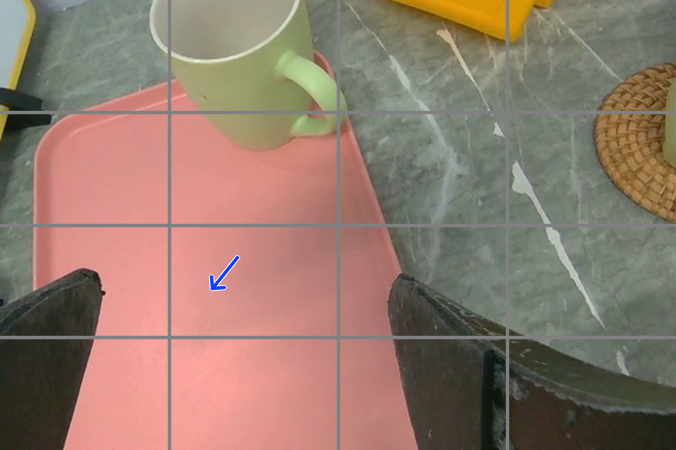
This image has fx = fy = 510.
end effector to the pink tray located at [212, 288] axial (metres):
0.081
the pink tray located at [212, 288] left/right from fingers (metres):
left 0.025
